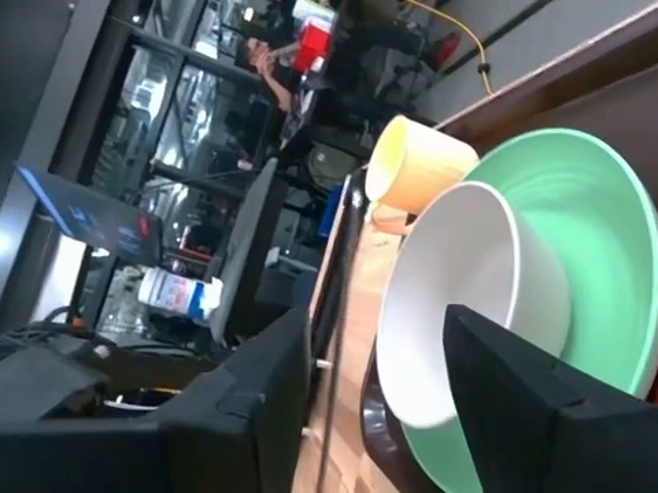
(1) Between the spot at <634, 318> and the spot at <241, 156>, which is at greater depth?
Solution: The spot at <241, 156>.
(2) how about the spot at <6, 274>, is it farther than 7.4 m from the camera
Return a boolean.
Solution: False
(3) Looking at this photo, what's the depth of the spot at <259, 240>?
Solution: The depth is 1.08 m.
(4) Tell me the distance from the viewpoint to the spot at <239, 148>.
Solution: Approximately 3.70 m.
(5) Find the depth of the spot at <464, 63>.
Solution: 2.52 m from the camera.
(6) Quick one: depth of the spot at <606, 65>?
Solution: The depth is 0.30 m.
